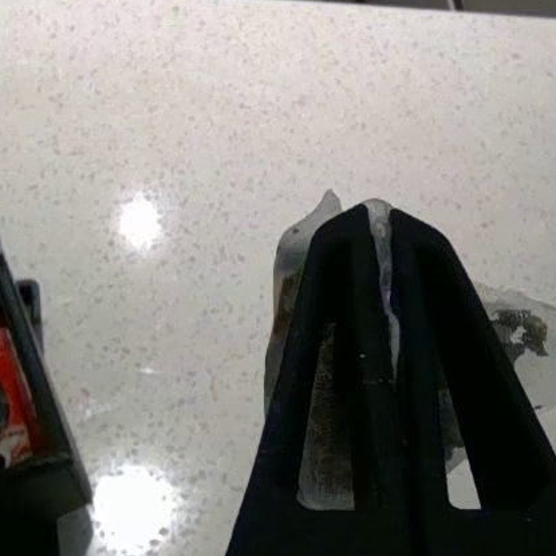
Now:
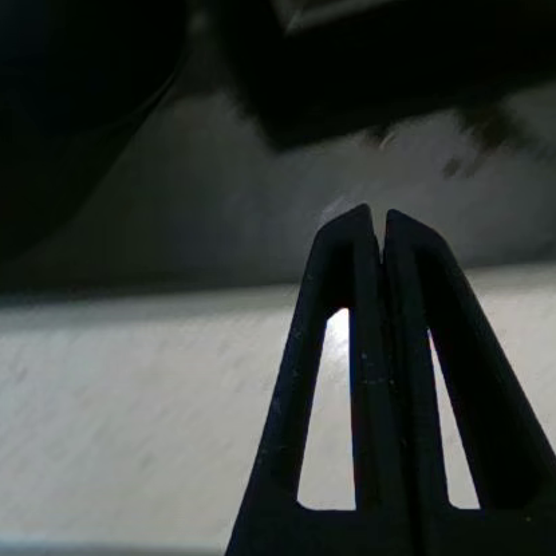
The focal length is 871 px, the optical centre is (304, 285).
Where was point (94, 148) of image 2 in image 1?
out of view
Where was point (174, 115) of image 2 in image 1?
out of view
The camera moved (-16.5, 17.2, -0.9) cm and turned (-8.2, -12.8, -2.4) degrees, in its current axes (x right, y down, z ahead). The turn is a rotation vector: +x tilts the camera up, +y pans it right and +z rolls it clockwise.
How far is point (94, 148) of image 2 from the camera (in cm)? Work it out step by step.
In image 1: out of view, so can't triangulate
Depth by eye: about 40.2 cm
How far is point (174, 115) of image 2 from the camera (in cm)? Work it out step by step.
In image 1: out of view, so can't triangulate
Depth by eye: about 40.9 cm
